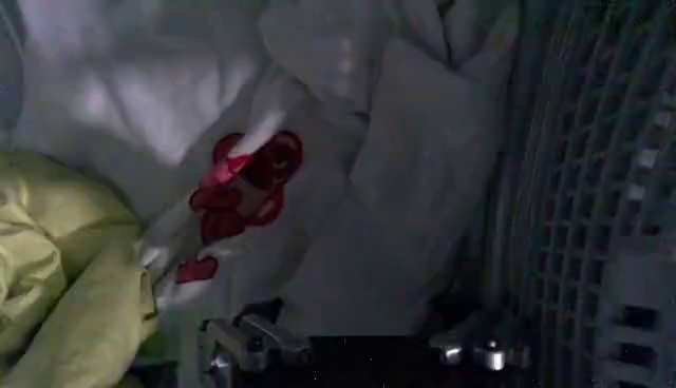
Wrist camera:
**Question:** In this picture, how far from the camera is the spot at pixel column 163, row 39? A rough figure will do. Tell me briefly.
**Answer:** Around 225 millimeters.

